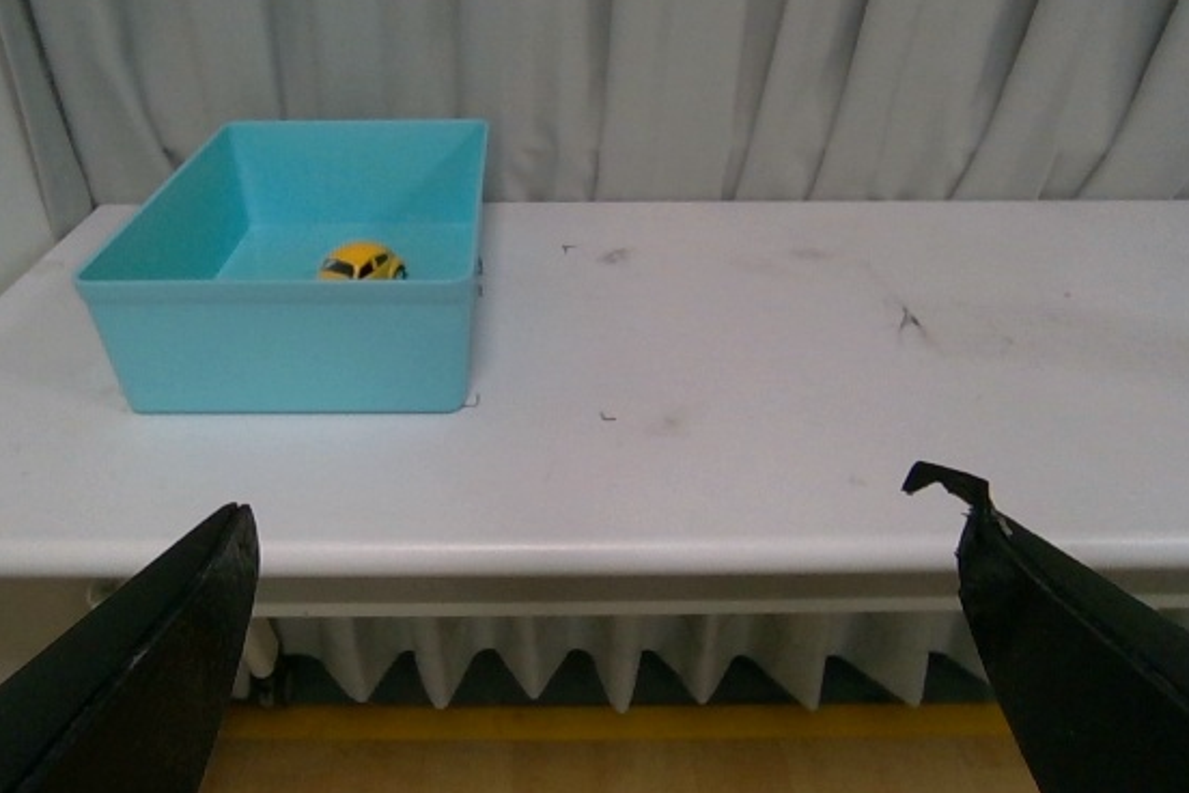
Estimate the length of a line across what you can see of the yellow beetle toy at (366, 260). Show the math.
Actual size ≈ 6.3 cm
Edges: (324, 260), (403, 260)
Size in the image = 403 − 324 = 79 px
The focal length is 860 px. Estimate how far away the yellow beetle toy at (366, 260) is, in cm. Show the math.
Distance from the camera = focal length × actual size ÷ size in the image = 860 × 6.3 ÷ 79 = 68.6 cm
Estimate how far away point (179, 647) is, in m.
0.081
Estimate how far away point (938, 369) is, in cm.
60.5
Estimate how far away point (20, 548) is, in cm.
46.3
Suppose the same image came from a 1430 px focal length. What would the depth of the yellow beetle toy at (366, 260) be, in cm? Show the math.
Distance from the camera = focal length × actual size ÷ size in the image = 1430 × 6.3 ÷ 79 = 114.0 cm
